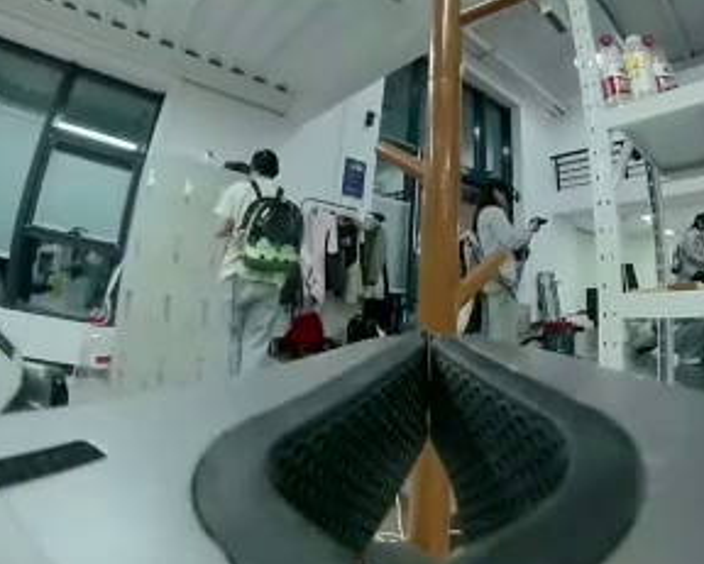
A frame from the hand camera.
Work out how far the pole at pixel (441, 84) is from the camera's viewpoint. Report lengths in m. Approximately 0.28 m.
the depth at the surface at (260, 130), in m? Approximately 3.48 m.
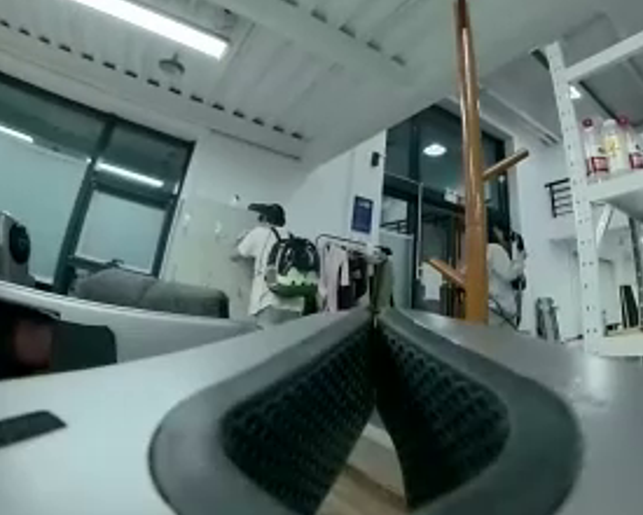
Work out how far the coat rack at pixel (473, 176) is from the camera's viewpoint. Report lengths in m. Approximately 0.50 m.
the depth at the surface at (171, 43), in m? Approximately 2.53 m.
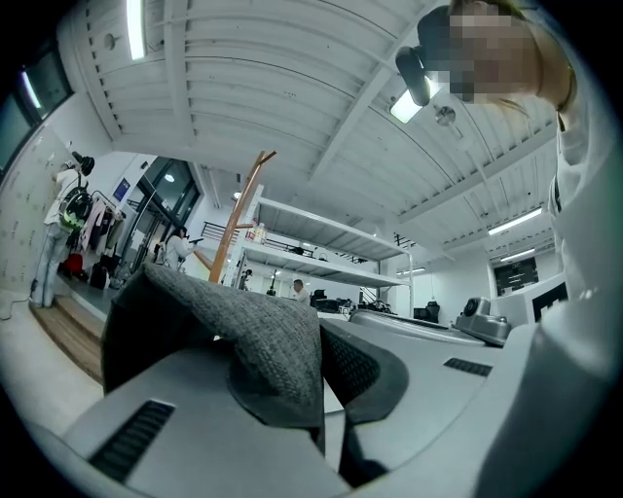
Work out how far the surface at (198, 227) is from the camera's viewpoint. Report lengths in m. Approximately 5.98 m.
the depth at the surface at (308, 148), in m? Approximately 1.70 m.
